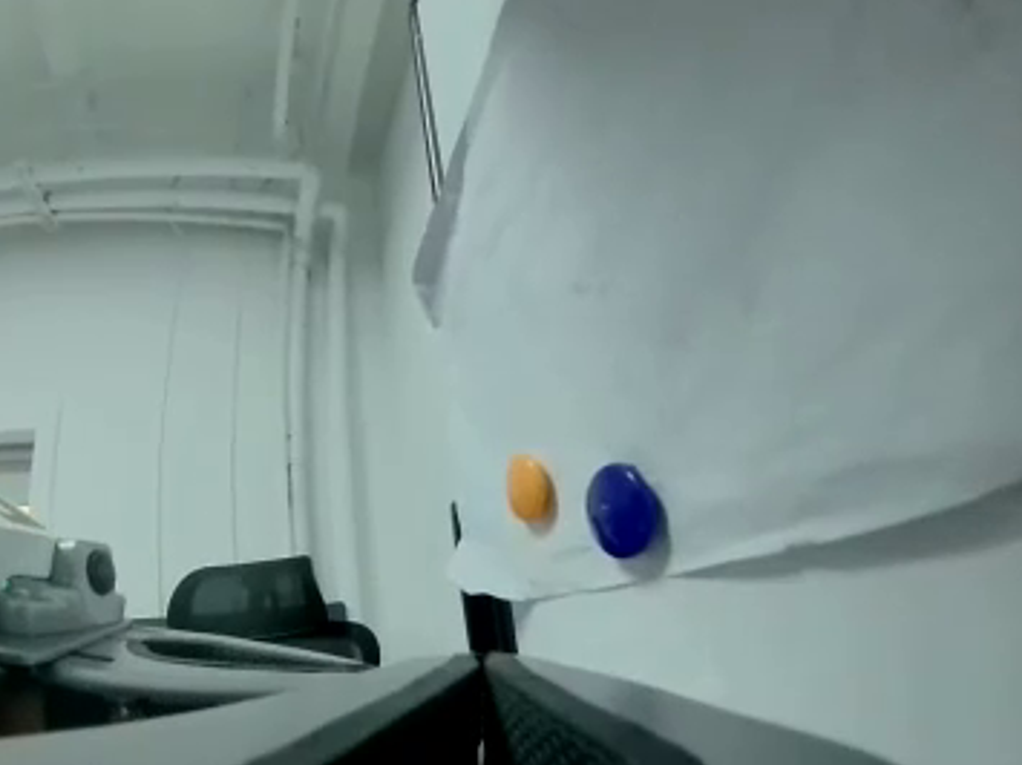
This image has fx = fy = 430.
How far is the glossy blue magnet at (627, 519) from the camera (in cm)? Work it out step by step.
Actual span ≈ 2.7 cm
Opposite edges: (602, 469), (643, 551)
Apparent span = √((643 − 602)² + (551 − 469)²) = 92 px
Depth = focal length × actual span / apparent span = 430 × 2.7 / 92 = 12.6 cm
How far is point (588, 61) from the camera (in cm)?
10.4
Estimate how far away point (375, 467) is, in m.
1.85
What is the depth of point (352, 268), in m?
2.10
